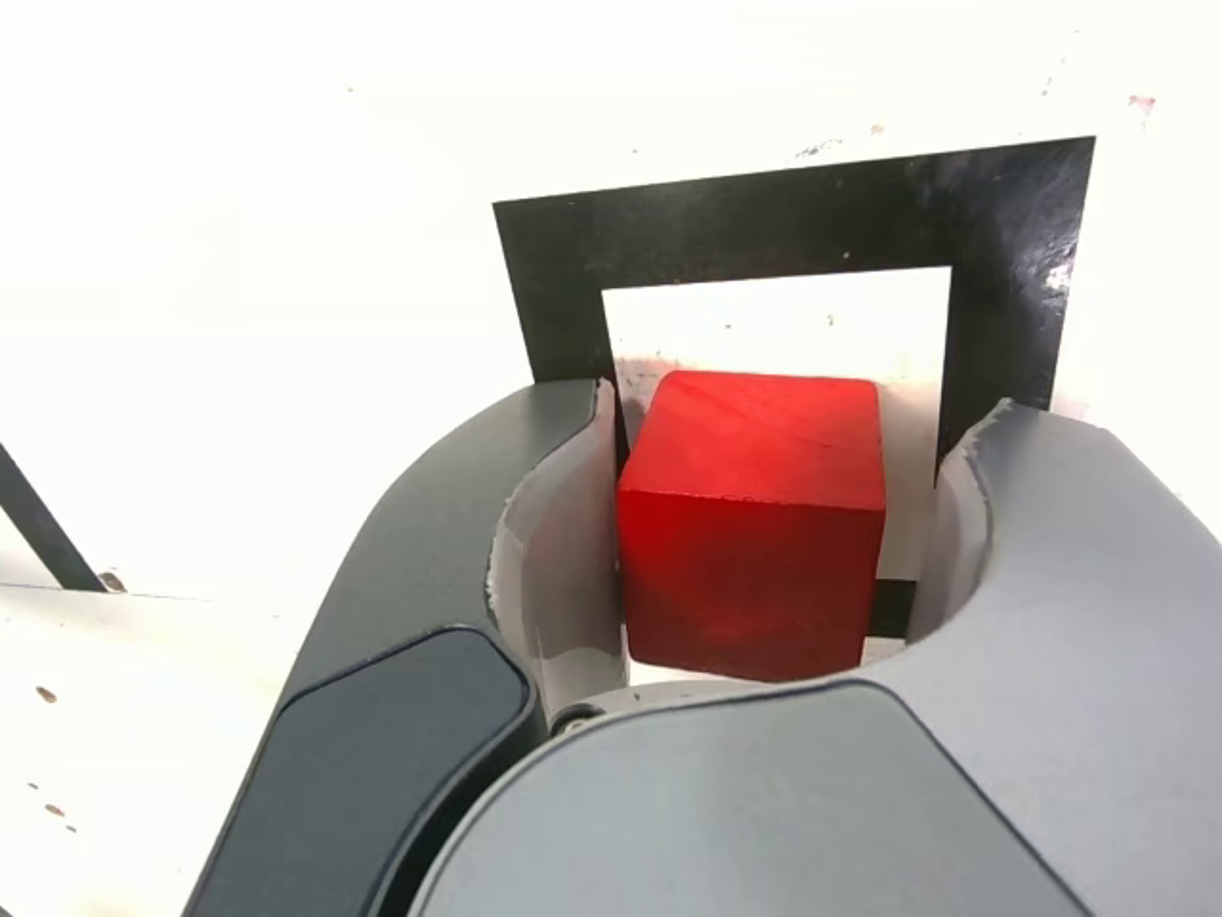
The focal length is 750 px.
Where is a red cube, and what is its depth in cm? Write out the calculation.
Position in the image: (751, 524)
Edge pixels: (617, 500), (882, 539)
Size in the image = √((882 − 617)² + (539 − 500)²) = 268 px
Actual size ≈ 3.9 cm
Depth = focal length × actual size / size in the image = 750 × 3.9 / 268 = 10.9 cm
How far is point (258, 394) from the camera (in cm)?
17.9
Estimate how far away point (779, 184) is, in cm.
12.3
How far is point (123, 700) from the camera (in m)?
0.286
